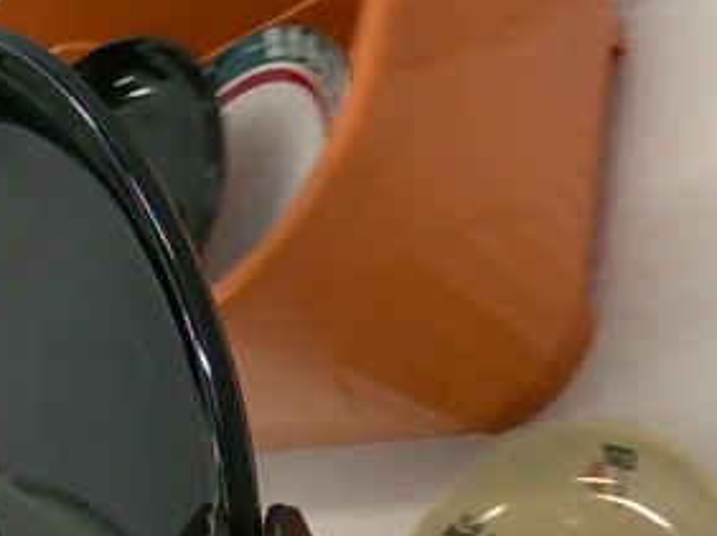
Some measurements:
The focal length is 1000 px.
(1) Tell me the distance from the viewpoint to point (90,280).
Solution: about 0.179m
(2) Tell me the distance from the viewpoint to point (280,143).
Solution: about 0.497m
(3) Tell me the distance from the viewpoint to point (491,49).
Solution: about 0.353m
(4) Tell me the distance from the viewpoint to point (19,156).
Solution: about 0.185m
(5) Tell me the distance from the viewpoint to point (667,301).
Solution: about 0.394m
(6) Tell me the distance from the viewpoint to point (270,41).
Solution: about 0.526m
(7) From where this photo was taken, how far away is point (456,331)?
Solution: about 0.353m
(8) What's the length of the vector from point (491,49) to point (270,41)?
Solution: about 0.199m
